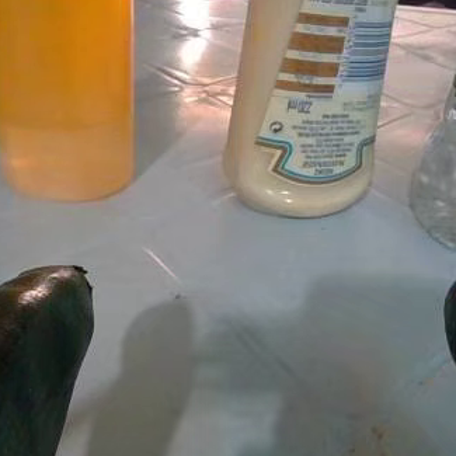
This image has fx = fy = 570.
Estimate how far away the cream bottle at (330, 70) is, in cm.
19.7
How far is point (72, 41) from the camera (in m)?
0.182
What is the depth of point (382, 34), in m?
0.188
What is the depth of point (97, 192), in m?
0.219
